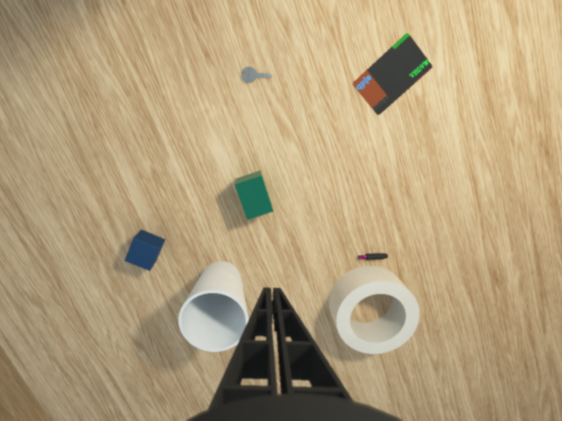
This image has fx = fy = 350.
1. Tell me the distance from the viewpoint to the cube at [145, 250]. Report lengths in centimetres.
44.6 centimetres
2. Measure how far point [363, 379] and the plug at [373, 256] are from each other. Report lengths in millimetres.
216 millimetres
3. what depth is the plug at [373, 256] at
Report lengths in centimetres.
50.4 centimetres
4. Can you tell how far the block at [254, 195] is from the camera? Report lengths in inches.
17.0 inches
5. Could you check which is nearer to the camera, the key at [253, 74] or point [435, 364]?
the key at [253, 74]
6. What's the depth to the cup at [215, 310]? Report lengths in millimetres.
477 millimetres
